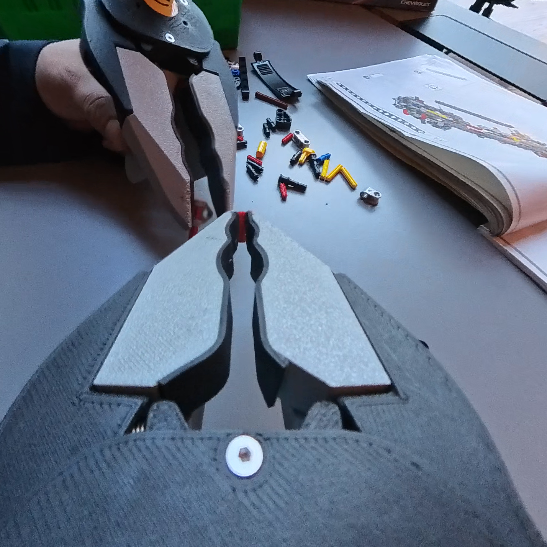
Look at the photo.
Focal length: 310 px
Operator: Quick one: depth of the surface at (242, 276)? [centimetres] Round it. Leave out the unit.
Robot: 20
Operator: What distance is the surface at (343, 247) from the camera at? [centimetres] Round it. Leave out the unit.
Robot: 23
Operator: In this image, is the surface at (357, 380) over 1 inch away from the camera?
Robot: yep
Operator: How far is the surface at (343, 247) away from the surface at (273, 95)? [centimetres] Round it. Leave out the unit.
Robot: 21
